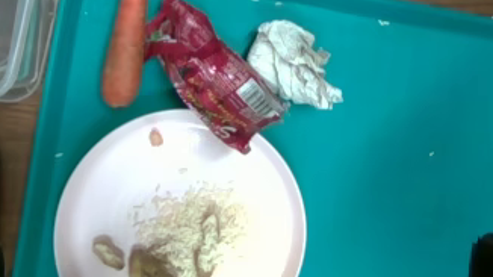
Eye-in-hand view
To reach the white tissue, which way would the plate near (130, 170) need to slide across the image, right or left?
right
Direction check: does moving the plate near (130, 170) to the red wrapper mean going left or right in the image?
right
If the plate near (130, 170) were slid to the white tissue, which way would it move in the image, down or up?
up
